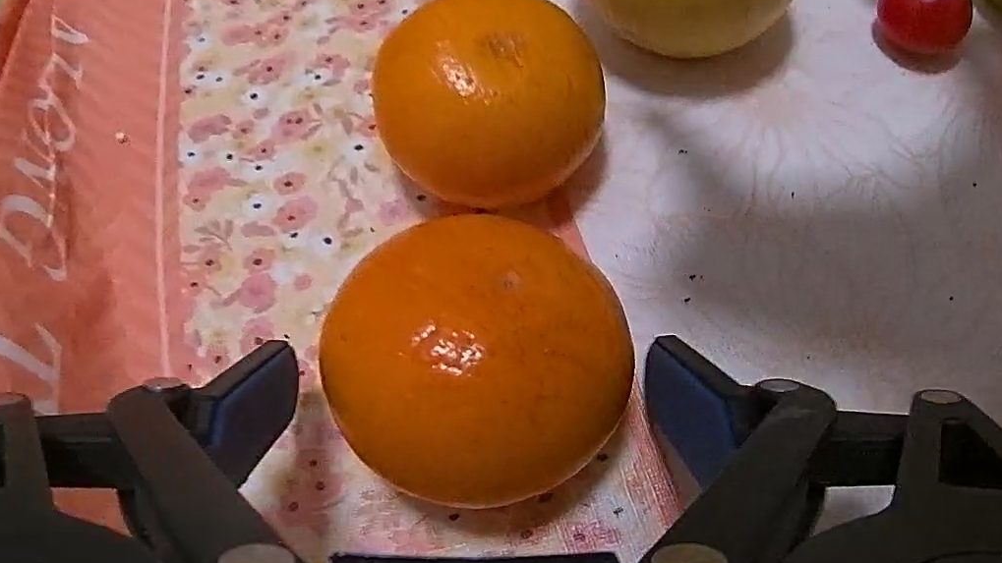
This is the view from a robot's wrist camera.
Is the small orange mandarin near x=476, y=353's width under 3 centimetres?
Answer:
no
Which one is closer up, the small orange mandarin near x=476, y=353 or the small red fruit near x=924, y=7? Reply in plain English.
Answer:
The small orange mandarin.
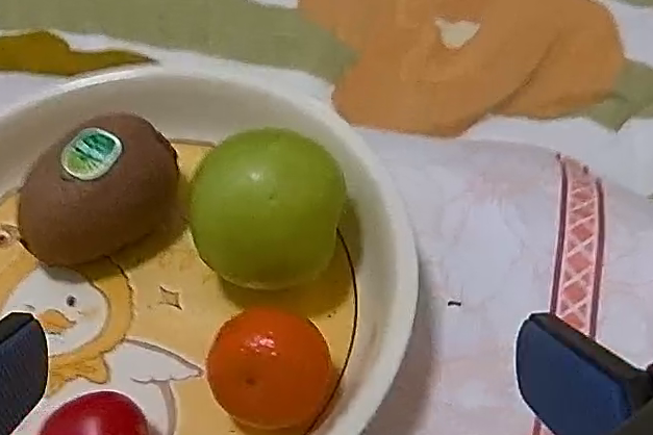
Is the kiwi near x=105, y=181's width under 14 centimetres?
Answer:
yes
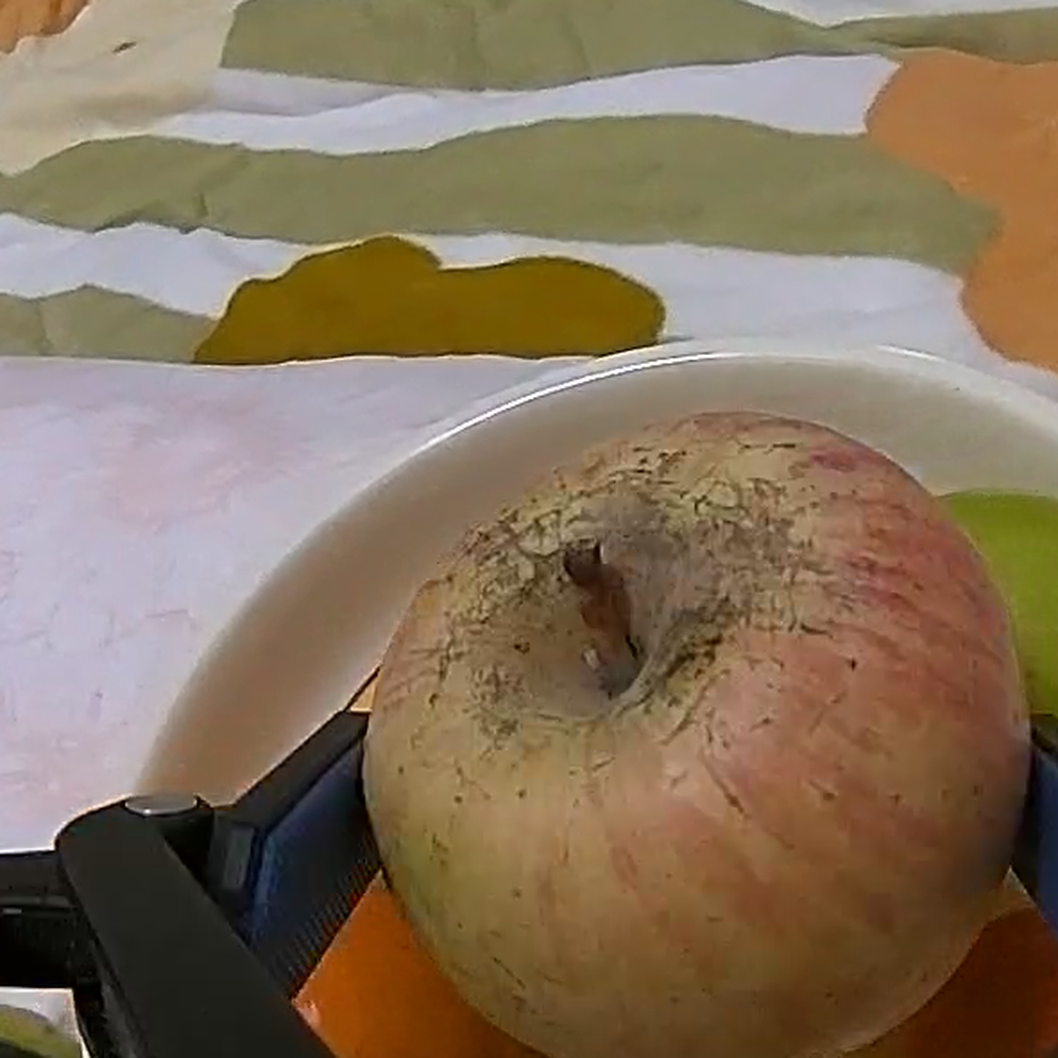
Is the red-yellow apple near x=700, y=720's width under 3 centimetres?
Answer:
no
